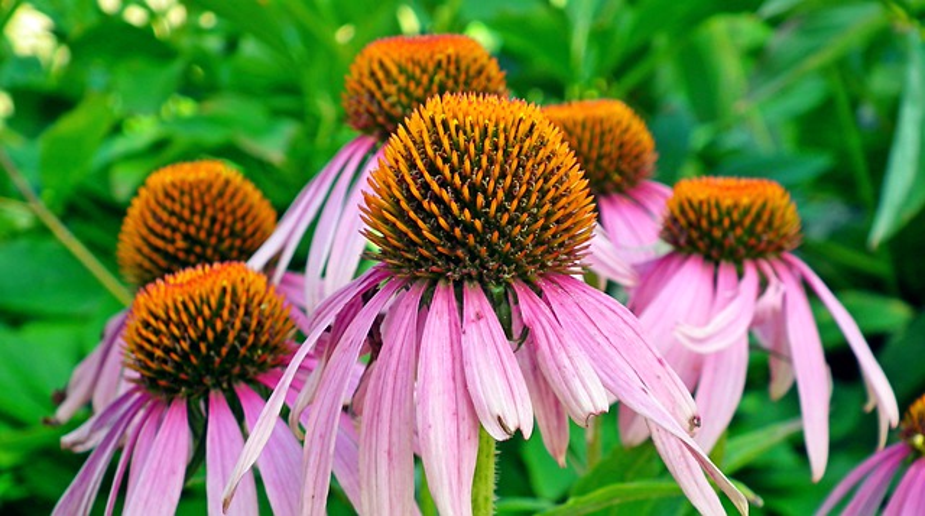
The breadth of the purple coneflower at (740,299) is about 6.4 centimetres.
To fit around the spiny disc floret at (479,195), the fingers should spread 3.6 centimetres.
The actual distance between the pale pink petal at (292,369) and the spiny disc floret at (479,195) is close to 4.1 centimetres.
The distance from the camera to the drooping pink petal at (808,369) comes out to 29.9 centimetres.
